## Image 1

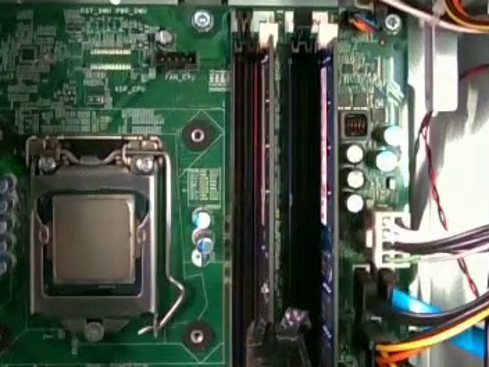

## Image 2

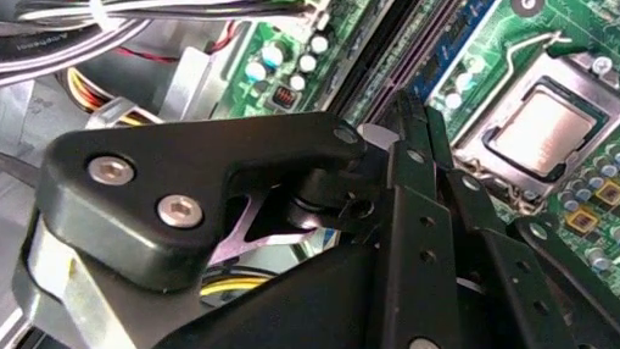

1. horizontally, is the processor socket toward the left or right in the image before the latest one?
left
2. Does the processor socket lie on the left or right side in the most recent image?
right
